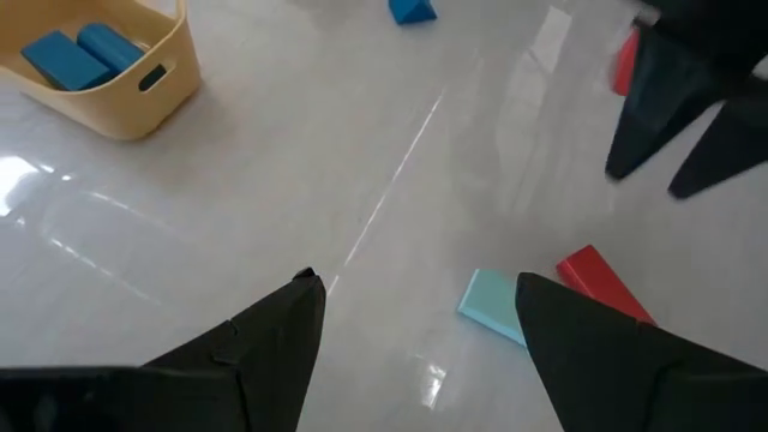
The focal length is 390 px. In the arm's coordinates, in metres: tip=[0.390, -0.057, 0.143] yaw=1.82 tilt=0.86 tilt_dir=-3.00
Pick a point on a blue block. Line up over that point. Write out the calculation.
Blue block: pixel (73, 71)
Where the gripper would land: (376, 364)
Offset right in the picture: about -0.213 m
Offset up in the picture: about 0.178 m
Picture right, in the arm's axes = (cos(yaw), sin(yaw)) = (cos(1.82), sin(1.82)) = (-0.247, 0.969)
Picture up, in the arm's axes = (-sin(yaw), cos(yaw)) = (-0.969, -0.247)
Move = offset right * picture right + offset up * picture up = -0.213 * (-0.247, 0.969) + 0.178 * (-0.969, -0.247) = (-0.120, -0.250) m
New position = tip + move = (0.390, -0.057) + (-0.120, -0.250) = (0.270, -0.307) m
Length of the move = sqrt((-0.120)^2 + (-0.250)^2) = 0.277 m
Lined up to begin with (within 0.02 m)? 0.277 >= 0.02, so no
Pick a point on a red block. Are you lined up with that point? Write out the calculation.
Red block: pixel (585, 271)
Where the gripper would land: (376, 364)
Offset right in the picture: about 0.127 m
Offset up in the picture: about 0.052 m
Picture right, in the arm's axes = (cos(yaw), sin(yaw)) = (cos(1.82), sin(1.82)) = (-0.247, 0.969)
Picture up, in the arm's axes = (-sin(yaw), cos(yaw)) = (-0.969, -0.247)
Move = offset right * picture right + offset up * picture up = 0.127 * (-0.247, 0.969) + 0.052 * (-0.969, -0.247) = (-0.082, 0.110) m
New position = tip + move = (0.390, -0.057) + (-0.082, 0.110) = (0.308, 0.053) m
Length of the move = sqrt((-0.082)^2 + 0.110^2) = 0.137 m
Lined up (within 0.02 m)? 0.137 >= 0.02, so no
